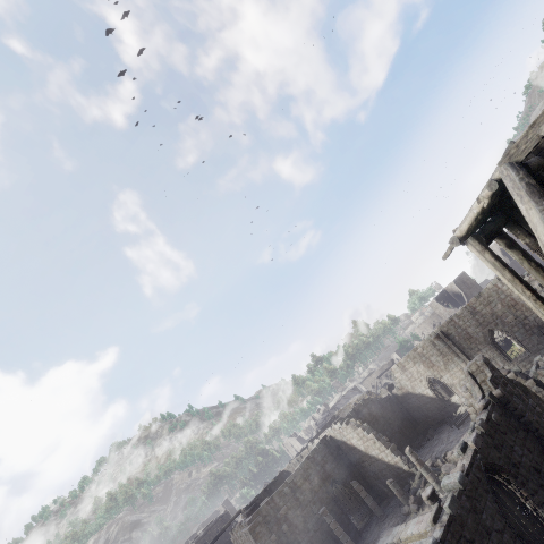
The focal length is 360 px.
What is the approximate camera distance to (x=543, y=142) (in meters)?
11.5

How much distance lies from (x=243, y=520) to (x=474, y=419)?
18.1 metres

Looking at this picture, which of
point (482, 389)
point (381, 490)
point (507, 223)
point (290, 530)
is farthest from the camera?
point (381, 490)

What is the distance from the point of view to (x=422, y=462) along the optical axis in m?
22.6

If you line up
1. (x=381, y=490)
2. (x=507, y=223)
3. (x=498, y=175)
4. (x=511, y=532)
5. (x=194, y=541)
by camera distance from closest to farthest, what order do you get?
(x=498, y=175) < (x=511, y=532) < (x=507, y=223) < (x=381, y=490) < (x=194, y=541)

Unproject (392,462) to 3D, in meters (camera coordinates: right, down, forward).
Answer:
(9.72, 15.17, 27.93)

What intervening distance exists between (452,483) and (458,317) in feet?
72.6

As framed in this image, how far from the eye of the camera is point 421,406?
3584 cm

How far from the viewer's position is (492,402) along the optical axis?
1436 centimetres

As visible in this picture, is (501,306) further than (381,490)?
No

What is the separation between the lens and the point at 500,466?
1229cm

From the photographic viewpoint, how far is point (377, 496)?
29979 mm

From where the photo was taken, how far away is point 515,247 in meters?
11.1

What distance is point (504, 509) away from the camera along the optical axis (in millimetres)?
11627

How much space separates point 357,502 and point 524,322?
66.0 feet

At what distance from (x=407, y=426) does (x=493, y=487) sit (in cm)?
2651

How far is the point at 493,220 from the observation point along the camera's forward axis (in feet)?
38.2

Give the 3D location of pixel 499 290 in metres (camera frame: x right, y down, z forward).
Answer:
(18.38, 1.53, 27.39)

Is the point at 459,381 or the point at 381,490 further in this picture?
the point at 459,381

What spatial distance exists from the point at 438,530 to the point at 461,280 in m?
55.6

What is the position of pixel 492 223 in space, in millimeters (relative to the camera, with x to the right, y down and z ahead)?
(7300, -1577, 11230)

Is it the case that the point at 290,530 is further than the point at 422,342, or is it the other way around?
the point at 422,342

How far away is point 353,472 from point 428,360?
483 inches
